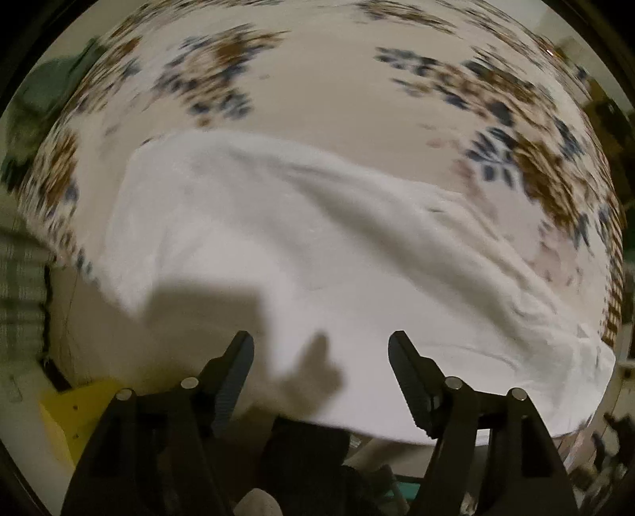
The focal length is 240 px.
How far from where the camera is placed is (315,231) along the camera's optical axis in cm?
16.7

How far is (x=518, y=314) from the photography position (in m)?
0.16

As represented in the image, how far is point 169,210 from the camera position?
161mm

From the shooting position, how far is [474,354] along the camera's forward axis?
0.16 meters

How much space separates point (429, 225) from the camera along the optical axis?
0.16 m

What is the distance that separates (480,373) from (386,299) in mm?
112

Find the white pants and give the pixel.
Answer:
(301, 254)

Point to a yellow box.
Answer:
(75, 416)

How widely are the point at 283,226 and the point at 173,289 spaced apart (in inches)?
3.85

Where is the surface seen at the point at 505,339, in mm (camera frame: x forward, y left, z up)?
(163, -165, -61)

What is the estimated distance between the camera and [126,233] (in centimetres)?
15.2

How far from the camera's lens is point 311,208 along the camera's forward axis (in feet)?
0.55

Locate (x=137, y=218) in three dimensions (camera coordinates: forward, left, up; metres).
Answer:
(0.155, 0.149, 0.043)

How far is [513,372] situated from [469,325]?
0.09 meters

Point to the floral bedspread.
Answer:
(329, 91)

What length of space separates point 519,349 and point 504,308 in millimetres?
50

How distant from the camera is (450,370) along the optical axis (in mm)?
160
